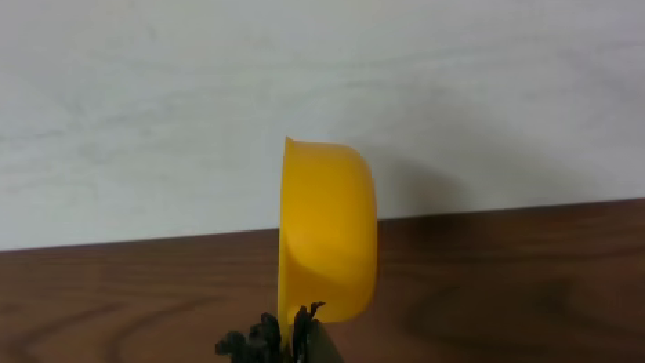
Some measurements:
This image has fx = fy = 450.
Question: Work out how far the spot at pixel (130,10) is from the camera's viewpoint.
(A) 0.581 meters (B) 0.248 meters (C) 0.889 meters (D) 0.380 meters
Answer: (B) 0.248 meters

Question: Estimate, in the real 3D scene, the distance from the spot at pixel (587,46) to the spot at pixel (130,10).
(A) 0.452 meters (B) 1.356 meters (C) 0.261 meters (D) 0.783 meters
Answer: (C) 0.261 meters

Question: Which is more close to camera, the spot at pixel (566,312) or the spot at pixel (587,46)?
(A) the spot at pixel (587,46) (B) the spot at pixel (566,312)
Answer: (A) the spot at pixel (587,46)

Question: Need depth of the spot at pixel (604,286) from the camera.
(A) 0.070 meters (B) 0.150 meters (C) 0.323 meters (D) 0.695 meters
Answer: (C) 0.323 meters

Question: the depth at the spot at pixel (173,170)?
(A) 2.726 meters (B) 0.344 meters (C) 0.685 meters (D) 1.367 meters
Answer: (B) 0.344 meters

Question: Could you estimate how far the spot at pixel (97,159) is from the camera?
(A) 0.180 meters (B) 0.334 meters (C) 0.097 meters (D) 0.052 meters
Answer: (B) 0.334 meters

